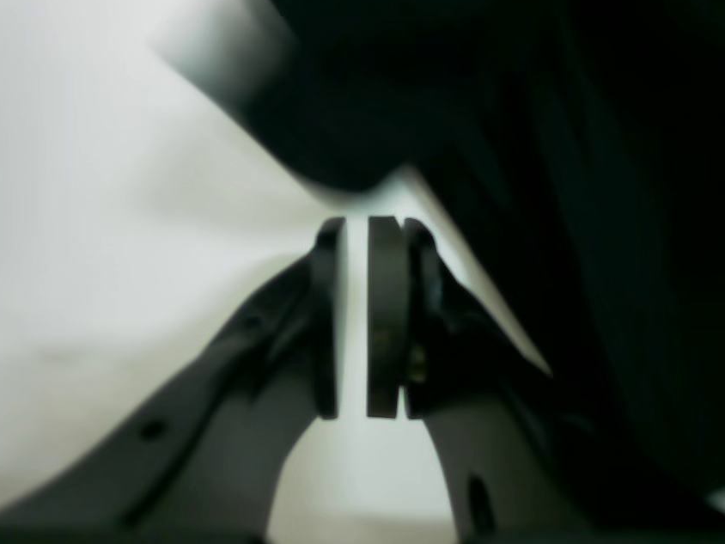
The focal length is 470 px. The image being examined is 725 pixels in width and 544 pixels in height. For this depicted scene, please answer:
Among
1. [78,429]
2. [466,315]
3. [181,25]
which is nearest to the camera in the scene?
[466,315]

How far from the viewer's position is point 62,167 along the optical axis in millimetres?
179

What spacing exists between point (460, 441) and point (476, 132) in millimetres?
78

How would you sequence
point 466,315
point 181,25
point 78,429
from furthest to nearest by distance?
1. point 78,429
2. point 181,25
3. point 466,315

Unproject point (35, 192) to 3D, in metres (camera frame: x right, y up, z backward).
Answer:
(-0.130, 0.032, -0.187)

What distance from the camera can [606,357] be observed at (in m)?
0.12

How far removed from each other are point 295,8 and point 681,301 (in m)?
0.13

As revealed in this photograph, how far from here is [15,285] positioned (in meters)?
0.20

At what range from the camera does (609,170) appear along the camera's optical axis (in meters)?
0.11

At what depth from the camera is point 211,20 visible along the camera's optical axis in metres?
0.14

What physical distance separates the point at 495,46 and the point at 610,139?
0.119 ft

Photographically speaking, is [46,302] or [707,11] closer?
[707,11]

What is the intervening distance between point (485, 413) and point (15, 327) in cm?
22.0

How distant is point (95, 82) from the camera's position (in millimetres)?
165

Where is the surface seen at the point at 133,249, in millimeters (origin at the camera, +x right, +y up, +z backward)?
(-83, 8, -171)

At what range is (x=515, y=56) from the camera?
0.376 feet

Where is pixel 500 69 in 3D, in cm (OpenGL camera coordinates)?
(3.5, 5.1, -11.6)

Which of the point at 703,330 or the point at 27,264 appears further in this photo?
the point at 27,264

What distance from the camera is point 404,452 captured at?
14.2 cm

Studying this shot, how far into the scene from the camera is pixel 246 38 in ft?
0.45

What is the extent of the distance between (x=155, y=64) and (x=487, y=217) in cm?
11.8

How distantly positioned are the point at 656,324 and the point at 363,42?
104 millimetres

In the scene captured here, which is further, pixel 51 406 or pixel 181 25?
pixel 51 406
